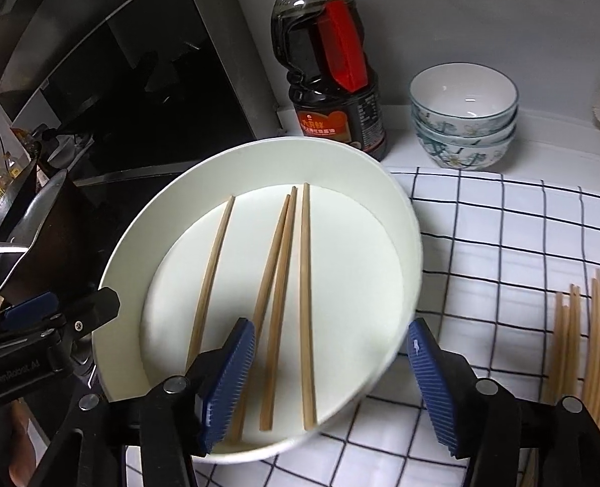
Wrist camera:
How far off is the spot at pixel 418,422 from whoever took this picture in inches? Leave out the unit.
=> 7.3
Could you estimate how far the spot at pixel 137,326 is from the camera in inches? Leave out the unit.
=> 11.2
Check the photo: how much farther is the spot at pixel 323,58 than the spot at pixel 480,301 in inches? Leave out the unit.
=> 1.8
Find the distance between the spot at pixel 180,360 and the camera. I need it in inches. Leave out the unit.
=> 9.8
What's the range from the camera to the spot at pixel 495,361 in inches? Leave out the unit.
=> 7.5
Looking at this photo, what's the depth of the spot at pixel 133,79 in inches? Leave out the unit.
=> 14.5
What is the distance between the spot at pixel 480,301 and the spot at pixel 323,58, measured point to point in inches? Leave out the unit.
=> 10.6
